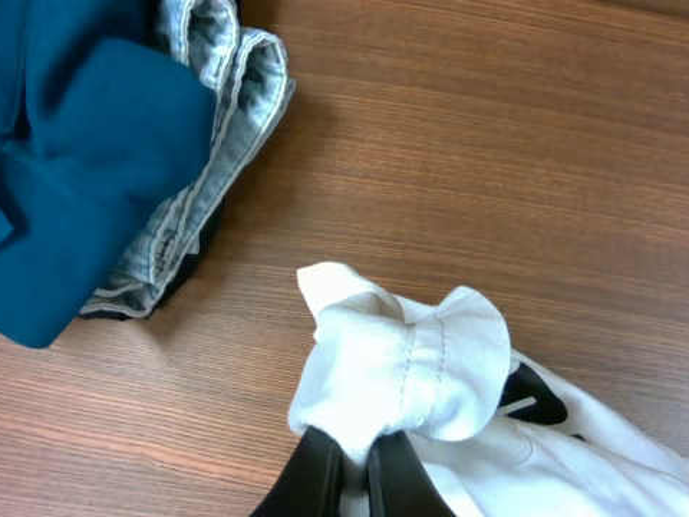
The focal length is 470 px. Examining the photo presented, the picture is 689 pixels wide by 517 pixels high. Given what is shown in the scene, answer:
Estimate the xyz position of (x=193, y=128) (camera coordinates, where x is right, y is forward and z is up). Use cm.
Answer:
(-7.0, 21.7, 6.0)

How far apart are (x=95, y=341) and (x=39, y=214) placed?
4.48 inches

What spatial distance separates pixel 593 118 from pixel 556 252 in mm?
104

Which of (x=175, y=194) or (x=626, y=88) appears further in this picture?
(x=626, y=88)

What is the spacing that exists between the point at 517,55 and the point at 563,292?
176mm

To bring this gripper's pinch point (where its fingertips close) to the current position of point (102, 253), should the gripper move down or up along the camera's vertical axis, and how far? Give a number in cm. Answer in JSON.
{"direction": "up", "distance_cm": 3.6}

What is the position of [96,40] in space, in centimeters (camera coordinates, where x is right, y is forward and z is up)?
(-11.0, 21.0, 9.7)

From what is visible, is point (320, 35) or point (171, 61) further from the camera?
point (320, 35)

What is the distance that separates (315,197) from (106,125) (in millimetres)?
140

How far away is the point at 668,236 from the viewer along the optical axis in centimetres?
31.5

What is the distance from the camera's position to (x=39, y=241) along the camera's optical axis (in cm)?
21.4

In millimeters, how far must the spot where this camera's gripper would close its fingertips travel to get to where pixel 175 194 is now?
171

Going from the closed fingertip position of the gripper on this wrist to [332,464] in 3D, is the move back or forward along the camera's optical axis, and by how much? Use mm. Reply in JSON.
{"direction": "back", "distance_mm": 27}

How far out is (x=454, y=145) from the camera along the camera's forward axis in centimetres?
32.5

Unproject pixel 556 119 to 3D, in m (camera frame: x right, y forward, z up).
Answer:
(0.152, 0.329, 0.100)

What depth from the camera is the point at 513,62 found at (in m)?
0.336

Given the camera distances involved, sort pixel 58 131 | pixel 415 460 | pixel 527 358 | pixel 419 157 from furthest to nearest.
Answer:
pixel 419 157 → pixel 527 358 → pixel 58 131 → pixel 415 460

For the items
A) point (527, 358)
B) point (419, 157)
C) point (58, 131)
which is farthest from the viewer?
point (419, 157)

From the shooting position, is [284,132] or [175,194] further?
[284,132]

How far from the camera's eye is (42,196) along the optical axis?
0.215 m

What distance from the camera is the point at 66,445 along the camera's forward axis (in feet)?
0.949

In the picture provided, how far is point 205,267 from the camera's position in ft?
1.013

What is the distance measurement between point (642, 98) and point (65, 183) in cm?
37.4

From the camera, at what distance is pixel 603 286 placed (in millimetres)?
309

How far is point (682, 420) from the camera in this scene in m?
0.295

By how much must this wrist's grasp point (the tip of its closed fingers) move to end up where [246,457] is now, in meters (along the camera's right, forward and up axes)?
(-0.063, 0.194, -0.089)

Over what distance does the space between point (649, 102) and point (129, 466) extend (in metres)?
0.432
